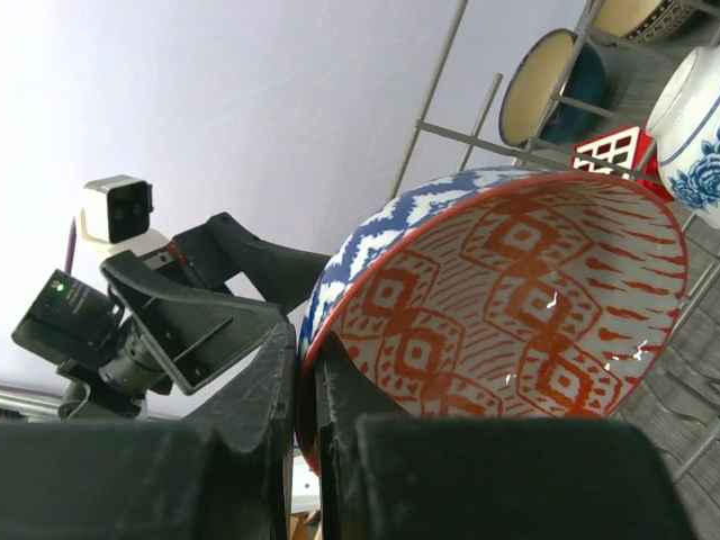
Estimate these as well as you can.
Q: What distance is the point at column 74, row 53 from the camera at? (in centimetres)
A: The depth is 60.5 centimetres.
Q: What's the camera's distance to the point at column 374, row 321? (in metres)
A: Depth: 0.155 metres.
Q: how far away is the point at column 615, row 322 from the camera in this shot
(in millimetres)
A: The point at column 615, row 322 sits about 163 millimetres away.
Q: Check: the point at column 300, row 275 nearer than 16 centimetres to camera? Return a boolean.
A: False
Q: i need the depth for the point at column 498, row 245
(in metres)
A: The point at column 498, row 245 sits about 0.158 metres away.
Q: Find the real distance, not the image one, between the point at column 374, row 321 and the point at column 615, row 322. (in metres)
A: They're about 0.078 metres apart.
